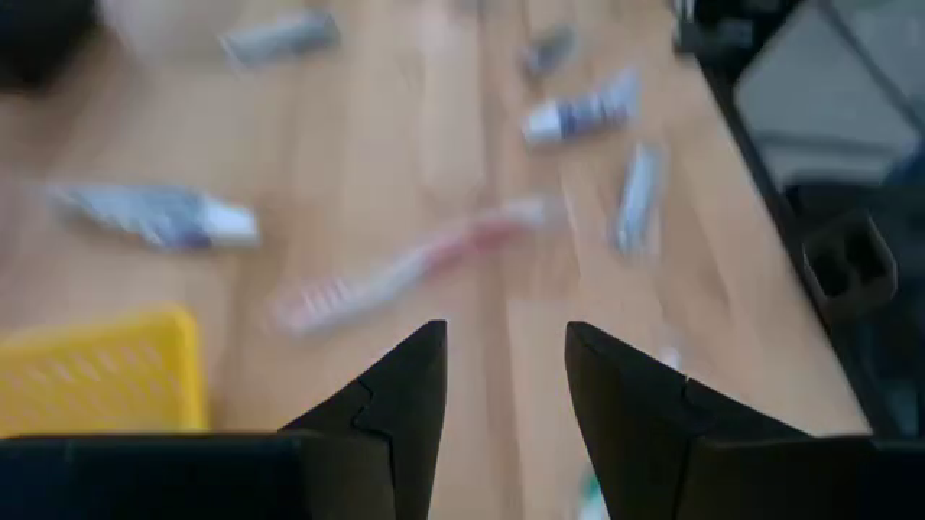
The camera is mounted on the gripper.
Prompt: What's the distance from the claw tips to the yellow basket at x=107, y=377? No need to be exact.
Response: 6 inches

Prompt: What's the distance from the claw tips to the toothbrush at x=338, y=298? No need to be exact.
Response: 6 inches

